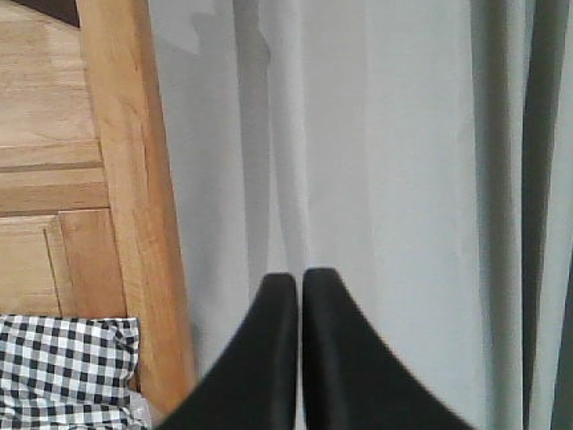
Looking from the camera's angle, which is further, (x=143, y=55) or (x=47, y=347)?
(x=47, y=347)

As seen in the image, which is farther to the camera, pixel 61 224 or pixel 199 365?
pixel 199 365

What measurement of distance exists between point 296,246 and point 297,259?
0.018 metres

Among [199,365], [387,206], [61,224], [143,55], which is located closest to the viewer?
[143,55]

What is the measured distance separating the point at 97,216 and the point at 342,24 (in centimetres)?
37.8

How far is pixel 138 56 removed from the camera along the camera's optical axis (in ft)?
2.337

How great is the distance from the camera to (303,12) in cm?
77.3

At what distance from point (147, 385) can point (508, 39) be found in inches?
25.70

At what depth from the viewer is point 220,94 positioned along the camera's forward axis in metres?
0.871

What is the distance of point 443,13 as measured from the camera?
79.1 centimetres

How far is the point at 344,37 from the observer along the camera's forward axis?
2.630 feet

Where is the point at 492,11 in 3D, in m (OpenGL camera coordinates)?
(0.278, 0.274, -0.866)

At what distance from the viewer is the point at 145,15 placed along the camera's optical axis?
719 mm

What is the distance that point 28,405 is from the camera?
2.571 feet

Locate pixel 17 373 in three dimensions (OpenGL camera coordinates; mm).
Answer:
(-312, -183, -801)

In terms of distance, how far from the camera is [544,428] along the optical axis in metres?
1.106

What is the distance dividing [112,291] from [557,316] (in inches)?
26.11

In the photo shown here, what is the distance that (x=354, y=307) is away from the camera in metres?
0.104

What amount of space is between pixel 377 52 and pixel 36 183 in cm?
44.2

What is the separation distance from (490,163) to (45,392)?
651 mm

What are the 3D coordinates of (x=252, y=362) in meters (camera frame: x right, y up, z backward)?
(-0.004, -0.019, -0.089)

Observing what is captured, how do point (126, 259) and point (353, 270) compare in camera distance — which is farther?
point (353, 270)

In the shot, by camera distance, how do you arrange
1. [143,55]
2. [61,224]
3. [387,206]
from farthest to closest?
[387,206]
[61,224]
[143,55]
